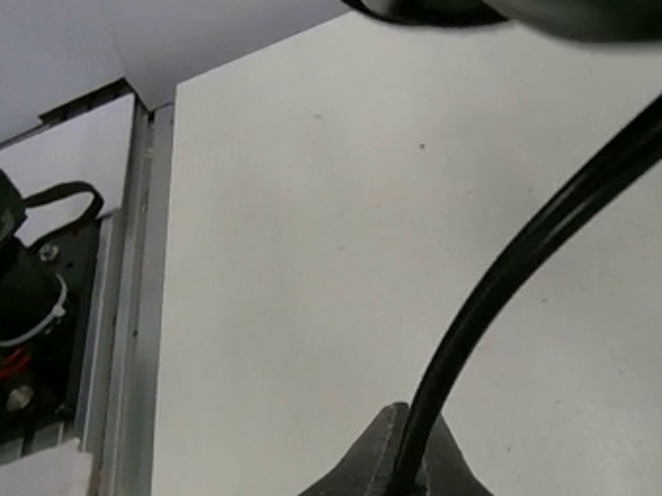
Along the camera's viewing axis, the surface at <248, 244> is 22 inches out.
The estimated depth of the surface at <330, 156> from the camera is 24 inches.
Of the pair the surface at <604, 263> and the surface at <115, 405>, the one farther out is the surface at <115, 405>.
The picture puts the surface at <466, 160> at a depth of 21 inches.
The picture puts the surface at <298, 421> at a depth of 17 inches.
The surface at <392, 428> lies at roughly 5 inches from the camera.
